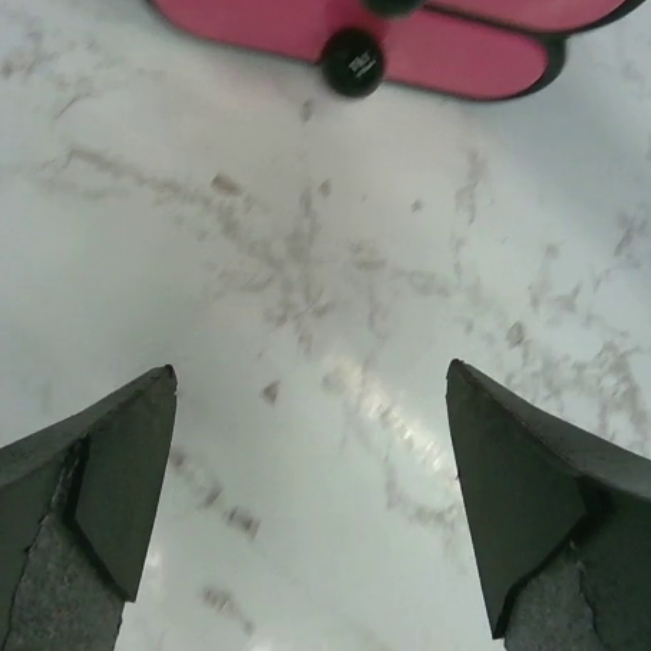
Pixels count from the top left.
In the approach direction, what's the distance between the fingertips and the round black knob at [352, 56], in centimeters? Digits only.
15.9
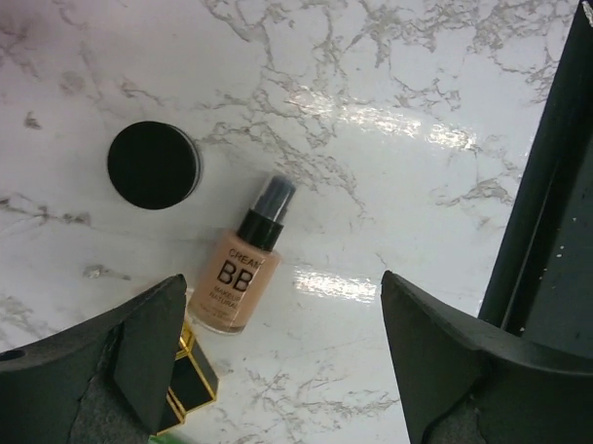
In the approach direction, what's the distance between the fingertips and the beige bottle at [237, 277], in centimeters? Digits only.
3.6
